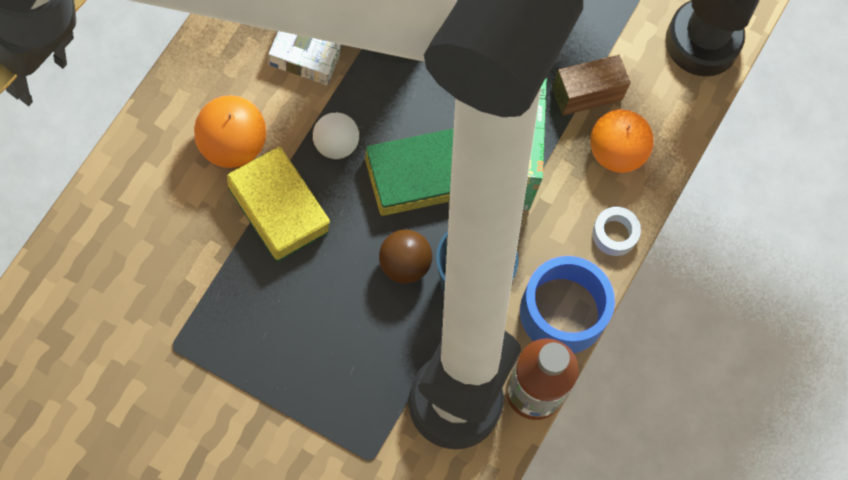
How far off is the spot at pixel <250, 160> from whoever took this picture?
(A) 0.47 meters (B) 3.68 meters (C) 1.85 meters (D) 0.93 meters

C

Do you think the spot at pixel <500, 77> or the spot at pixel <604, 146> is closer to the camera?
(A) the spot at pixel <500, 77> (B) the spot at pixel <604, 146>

A

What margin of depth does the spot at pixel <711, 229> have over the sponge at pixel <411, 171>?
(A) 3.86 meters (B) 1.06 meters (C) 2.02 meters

B

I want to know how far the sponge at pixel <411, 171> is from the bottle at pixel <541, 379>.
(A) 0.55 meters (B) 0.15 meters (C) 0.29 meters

C

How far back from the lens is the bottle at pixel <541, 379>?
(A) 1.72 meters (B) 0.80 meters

A

